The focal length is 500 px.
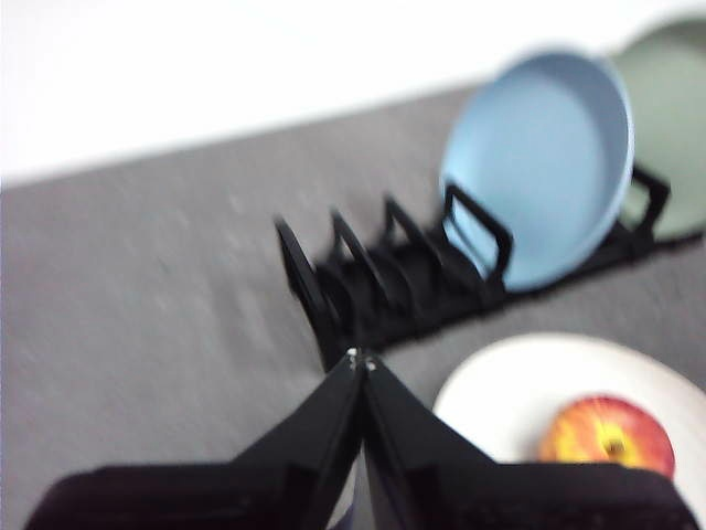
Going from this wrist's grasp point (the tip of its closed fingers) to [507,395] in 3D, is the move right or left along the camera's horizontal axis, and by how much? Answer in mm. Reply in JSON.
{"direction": "right", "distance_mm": 108}

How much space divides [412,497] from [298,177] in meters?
0.608

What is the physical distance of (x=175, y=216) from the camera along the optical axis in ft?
1.956

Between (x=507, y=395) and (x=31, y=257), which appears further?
(x=31, y=257)

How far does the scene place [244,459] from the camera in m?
0.079

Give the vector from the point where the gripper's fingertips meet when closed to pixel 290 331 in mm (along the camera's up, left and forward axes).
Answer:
(-31, 62, 308)

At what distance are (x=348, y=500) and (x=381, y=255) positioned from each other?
377mm

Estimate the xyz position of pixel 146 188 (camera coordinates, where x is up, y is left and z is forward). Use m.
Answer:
(0.101, 0.279, 0.653)

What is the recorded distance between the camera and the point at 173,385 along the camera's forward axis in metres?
0.402

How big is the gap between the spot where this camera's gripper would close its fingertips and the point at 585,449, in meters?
0.203

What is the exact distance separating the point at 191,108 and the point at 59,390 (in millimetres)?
451

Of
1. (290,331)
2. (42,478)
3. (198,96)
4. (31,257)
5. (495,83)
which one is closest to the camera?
(42,478)

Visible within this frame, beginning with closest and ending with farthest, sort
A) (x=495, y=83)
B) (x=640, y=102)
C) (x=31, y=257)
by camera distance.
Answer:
(x=495, y=83)
(x=640, y=102)
(x=31, y=257)

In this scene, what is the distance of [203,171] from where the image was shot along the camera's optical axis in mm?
678

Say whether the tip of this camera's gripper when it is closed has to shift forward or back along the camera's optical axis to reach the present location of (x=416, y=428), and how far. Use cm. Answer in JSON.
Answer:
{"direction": "back", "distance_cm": 4.3}

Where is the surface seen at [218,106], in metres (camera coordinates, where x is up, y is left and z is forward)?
(0.231, 0.207, 0.731)

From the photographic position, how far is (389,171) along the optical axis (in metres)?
0.653

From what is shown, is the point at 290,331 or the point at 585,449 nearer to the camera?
the point at 585,449

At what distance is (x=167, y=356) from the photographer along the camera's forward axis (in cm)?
42.7

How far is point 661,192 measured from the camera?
0.454 metres

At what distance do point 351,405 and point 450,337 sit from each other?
335 mm

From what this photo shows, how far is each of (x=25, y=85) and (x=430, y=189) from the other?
1.714ft

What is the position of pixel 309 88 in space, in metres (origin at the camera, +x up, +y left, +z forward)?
(0.269, 0.079, 0.764)

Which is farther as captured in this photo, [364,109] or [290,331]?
[364,109]

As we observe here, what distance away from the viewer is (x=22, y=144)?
667 mm

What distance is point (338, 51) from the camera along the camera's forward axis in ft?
2.440

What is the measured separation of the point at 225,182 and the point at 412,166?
244 mm
